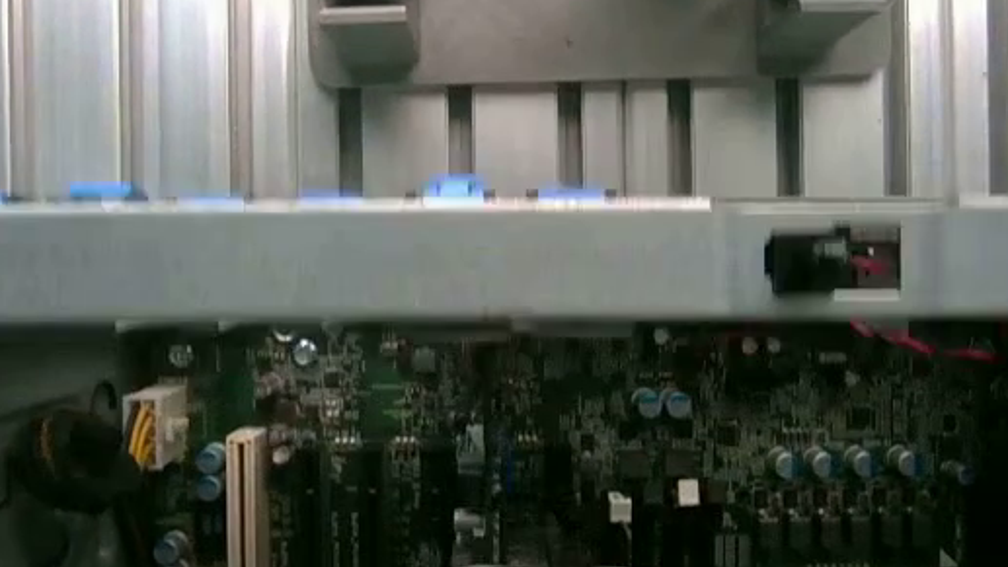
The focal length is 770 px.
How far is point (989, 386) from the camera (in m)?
0.26
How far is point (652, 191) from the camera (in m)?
0.28
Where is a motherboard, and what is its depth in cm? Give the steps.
Pixel: (786, 458)
Edges: (149, 492), (962, 490)
Span in pixels = √((962 − 149)² + (492 − 490)²) = 813 px
Physical span ≈ 27.6 cm
Depth = focal length × physical span / span in pixels = 770 × 27.6 / 813 = 26.1 cm
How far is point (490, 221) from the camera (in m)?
0.11
